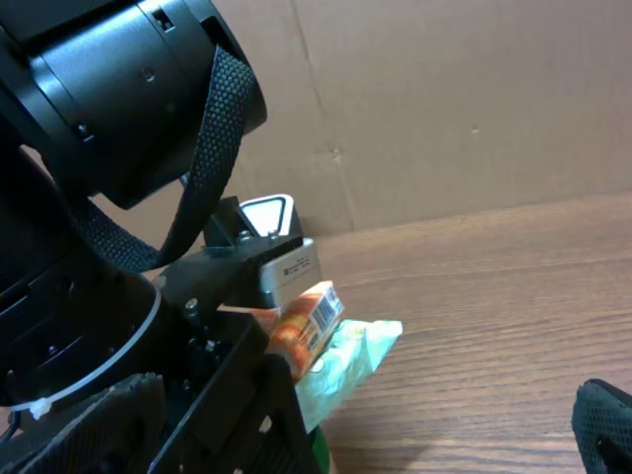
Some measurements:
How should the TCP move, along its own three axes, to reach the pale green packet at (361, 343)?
4 mm to the left, then 75 mm down, then 117 mm forward

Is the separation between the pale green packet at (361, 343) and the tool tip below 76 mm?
No

